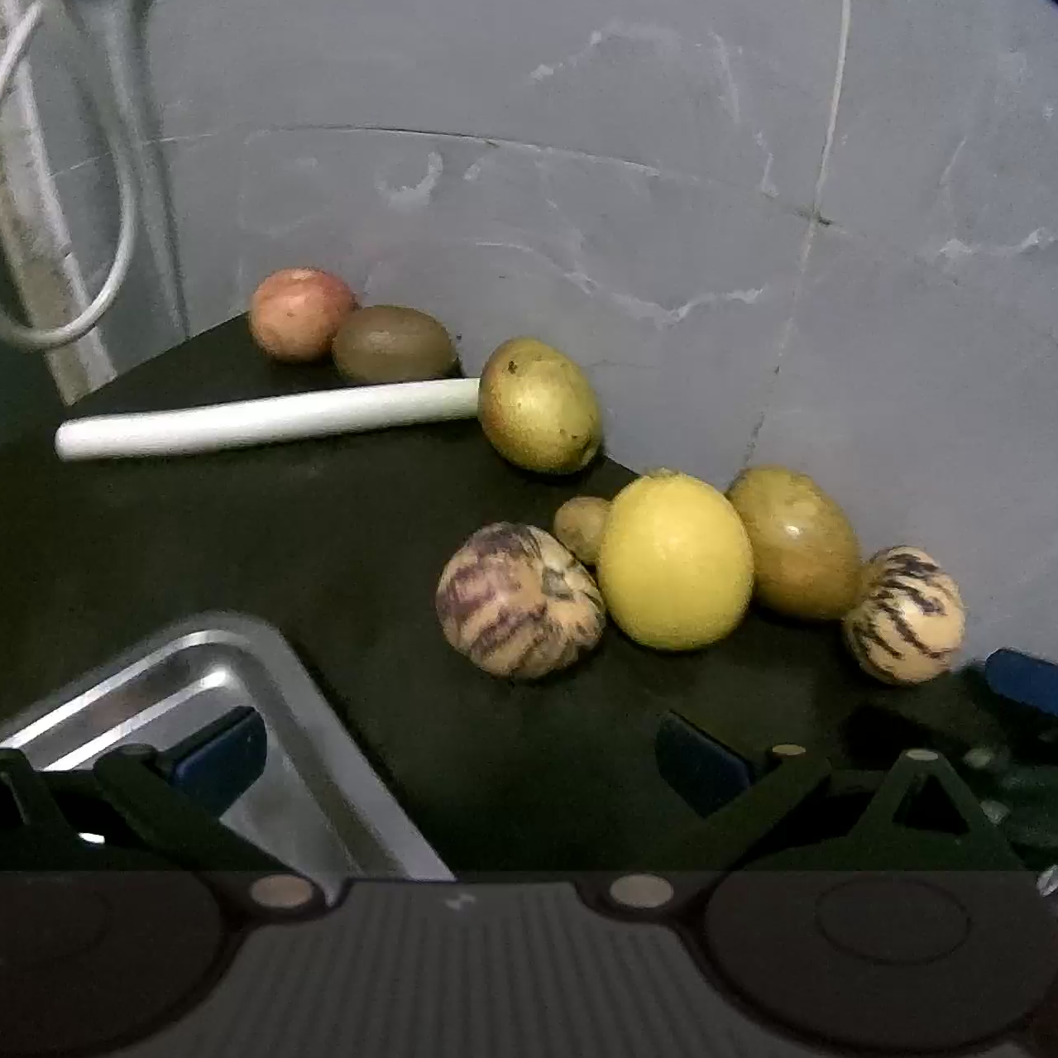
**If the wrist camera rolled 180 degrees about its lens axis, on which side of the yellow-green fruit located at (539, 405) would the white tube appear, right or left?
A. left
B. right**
B

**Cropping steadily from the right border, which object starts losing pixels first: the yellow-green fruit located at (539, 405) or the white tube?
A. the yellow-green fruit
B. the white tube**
A

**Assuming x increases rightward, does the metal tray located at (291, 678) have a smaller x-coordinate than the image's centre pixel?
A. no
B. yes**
B

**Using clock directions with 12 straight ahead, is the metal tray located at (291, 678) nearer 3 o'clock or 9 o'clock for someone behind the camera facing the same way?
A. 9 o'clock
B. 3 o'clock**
A

